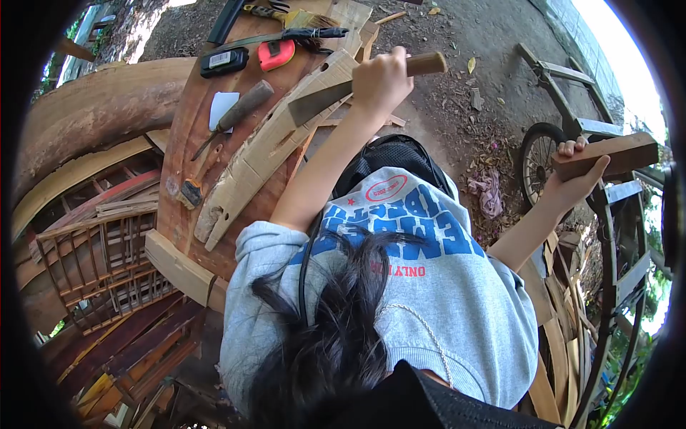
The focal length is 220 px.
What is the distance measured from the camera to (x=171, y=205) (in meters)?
0.413

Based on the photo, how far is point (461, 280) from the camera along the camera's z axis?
0.630 ft

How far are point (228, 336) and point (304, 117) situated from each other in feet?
1.058

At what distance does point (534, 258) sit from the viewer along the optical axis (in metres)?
1.153

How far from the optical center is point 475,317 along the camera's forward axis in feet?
0.547

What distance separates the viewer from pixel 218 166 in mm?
382

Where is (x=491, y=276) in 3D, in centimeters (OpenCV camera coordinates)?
(15.5, 6.2, 19.1)

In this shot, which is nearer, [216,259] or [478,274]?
[478,274]

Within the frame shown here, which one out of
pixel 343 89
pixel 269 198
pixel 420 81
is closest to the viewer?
pixel 343 89

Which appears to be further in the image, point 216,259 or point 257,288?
point 216,259

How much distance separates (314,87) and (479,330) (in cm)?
40.0

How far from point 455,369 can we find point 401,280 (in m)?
0.107

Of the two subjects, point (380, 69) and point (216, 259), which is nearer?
point (380, 69)

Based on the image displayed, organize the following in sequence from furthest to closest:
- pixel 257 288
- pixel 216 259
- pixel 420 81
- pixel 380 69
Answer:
pixel 420 81, pixel 216 259, pixel 380 69, pixel 257 288

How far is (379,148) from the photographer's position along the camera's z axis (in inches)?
14.74

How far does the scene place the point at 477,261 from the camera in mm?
194

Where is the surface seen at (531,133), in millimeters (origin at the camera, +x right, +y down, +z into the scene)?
(1131, -517, 897)

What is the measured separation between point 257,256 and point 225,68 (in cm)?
35.3

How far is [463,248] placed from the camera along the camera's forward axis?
0.207 metres

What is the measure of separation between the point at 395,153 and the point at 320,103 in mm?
155

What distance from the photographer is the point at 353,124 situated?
0.877 feet

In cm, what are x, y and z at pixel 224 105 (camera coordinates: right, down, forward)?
(-23.2, -21.4, 33.1)

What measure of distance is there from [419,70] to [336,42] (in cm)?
18.3
